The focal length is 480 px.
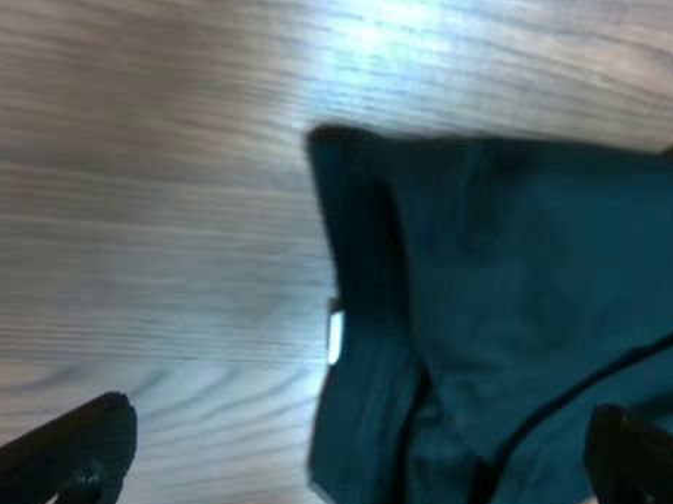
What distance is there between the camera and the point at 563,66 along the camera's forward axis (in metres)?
0.183

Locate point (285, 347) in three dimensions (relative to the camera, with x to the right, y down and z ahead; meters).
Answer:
(-0.023, 0.043, 0.216)

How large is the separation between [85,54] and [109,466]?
138 mm

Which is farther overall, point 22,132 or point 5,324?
point 5,324

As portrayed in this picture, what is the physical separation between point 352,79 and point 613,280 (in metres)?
0.129

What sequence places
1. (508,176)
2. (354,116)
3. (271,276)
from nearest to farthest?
(508,176)
(354,116)
(271,276)

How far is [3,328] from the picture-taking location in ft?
0.652

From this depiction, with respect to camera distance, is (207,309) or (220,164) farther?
(207,309)

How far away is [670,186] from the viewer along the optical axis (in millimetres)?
169

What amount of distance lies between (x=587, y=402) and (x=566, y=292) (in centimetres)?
8.5

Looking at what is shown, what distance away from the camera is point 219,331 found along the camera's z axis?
0.688ft

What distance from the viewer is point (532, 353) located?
190mm

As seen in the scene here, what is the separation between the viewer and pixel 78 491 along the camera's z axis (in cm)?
8.3

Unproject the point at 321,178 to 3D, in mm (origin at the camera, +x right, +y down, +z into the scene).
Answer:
(-5, -29, 187)

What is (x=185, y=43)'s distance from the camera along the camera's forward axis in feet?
0.549

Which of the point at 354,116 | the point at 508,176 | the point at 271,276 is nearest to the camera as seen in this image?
the point at 508,176

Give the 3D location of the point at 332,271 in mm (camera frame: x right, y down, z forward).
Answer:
(-2, 8, 205)

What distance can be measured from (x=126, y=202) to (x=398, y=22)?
0.399ft

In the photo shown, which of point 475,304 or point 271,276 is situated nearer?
point 475,304

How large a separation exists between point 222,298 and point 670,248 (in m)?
0.184

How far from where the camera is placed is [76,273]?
0.634ft

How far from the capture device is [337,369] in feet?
0.729

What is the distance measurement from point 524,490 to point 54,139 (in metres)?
0.256
